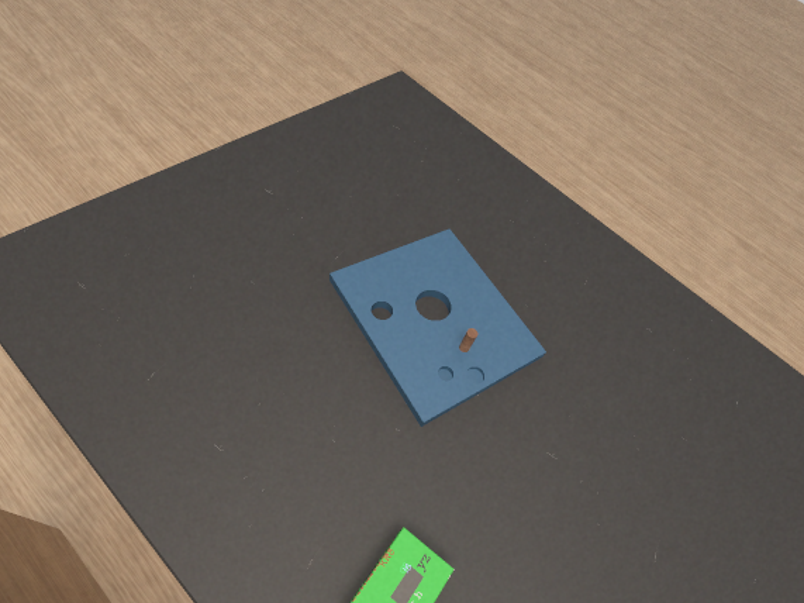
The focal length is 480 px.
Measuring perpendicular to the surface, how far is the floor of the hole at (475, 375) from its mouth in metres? 0.005
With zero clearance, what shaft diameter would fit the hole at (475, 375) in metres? 0.019
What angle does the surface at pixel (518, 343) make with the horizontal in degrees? 0
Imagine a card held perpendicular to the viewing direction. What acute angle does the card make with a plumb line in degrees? 56
